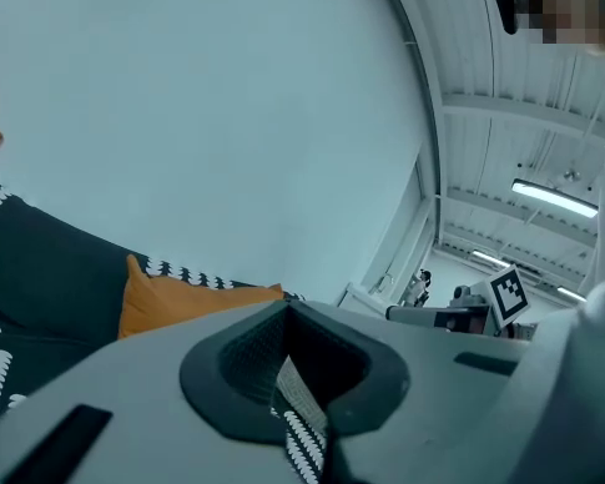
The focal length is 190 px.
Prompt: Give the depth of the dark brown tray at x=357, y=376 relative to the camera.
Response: no dark brown tray visible

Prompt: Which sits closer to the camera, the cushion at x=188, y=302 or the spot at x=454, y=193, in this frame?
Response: the cushion at x=188, y=302

